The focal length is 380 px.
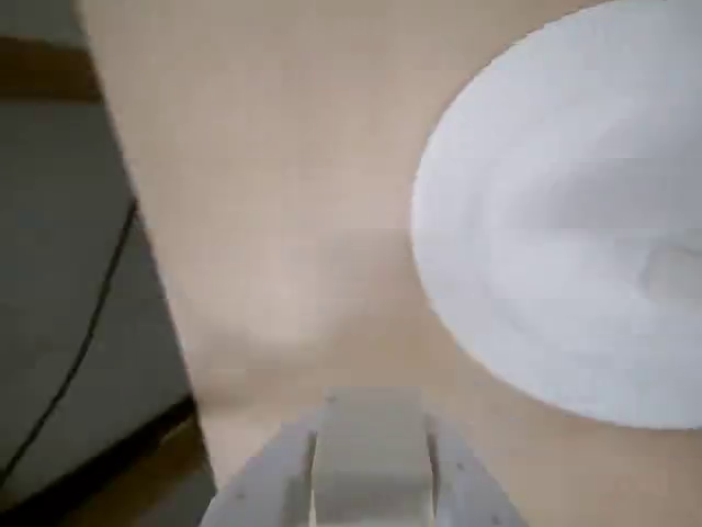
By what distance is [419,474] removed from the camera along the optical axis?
0.086 m

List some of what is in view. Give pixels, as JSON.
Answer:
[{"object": "plate", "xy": [548, 243]}]

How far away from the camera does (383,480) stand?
0.286 feet
